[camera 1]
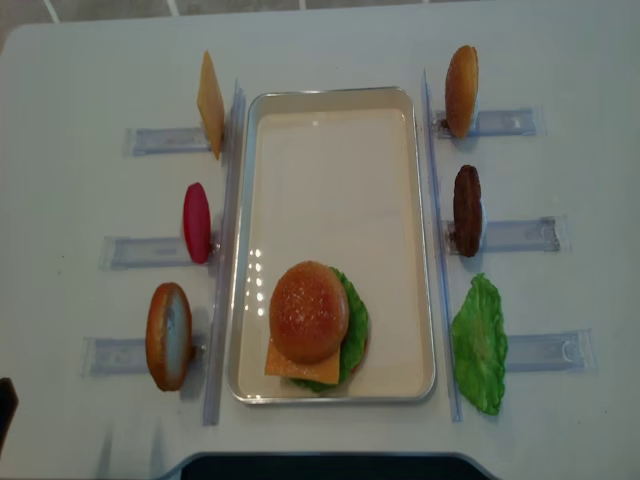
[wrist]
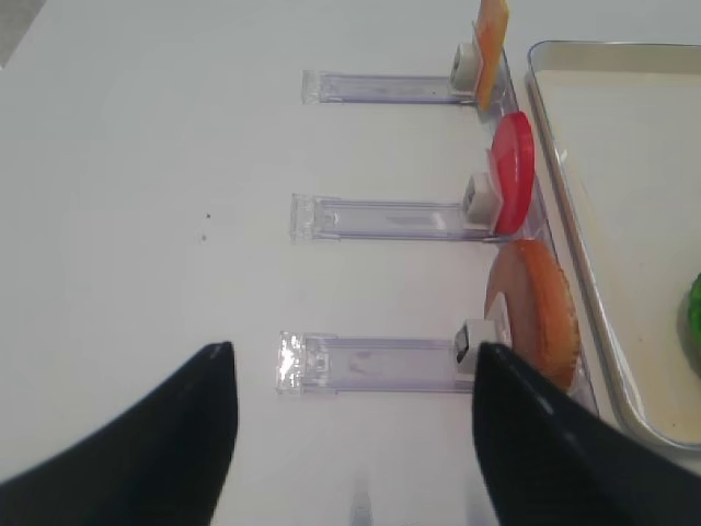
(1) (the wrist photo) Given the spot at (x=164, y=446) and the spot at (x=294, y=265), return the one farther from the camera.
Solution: The spot at (x=294, y=265).
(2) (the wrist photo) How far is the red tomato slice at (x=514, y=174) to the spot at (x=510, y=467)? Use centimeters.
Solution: 23.6 centimetres.
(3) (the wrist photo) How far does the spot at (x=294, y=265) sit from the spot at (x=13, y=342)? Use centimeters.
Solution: 17.6 centimetres.
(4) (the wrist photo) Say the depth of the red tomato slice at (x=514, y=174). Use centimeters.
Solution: 31.0 centimetres.
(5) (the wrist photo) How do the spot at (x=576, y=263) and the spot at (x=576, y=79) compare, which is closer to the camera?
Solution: The spot at (x=576, y=263).
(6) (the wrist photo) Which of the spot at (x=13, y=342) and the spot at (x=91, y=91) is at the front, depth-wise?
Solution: The spot at (x=13, y=342).
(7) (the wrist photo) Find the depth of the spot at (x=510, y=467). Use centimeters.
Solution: 9.7 centimetres.
